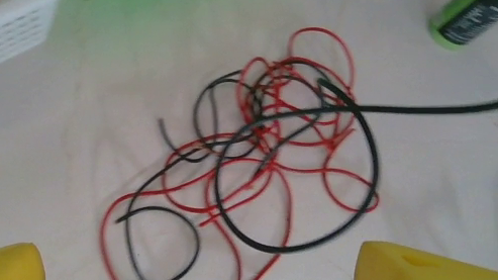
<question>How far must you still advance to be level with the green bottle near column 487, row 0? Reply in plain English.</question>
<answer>Only counting the approach direction, the green bottle near column 487, row 0 is forward of the fingertip plane by 33.5 cm.</answer>
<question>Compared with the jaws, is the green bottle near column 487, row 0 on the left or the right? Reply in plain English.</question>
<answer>With the gripper as reference, the green bottle near column 487, row 0 sits to the right.</answer>
